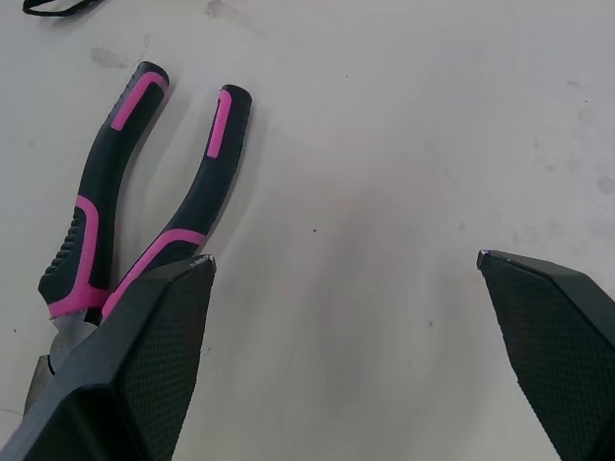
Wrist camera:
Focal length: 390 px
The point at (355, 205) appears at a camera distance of 149mm.
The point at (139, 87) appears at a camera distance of 154mm.
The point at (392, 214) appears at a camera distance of 147mm.
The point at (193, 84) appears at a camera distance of 167mm.
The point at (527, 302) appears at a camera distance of 80mm.
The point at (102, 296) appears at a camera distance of 139mm.
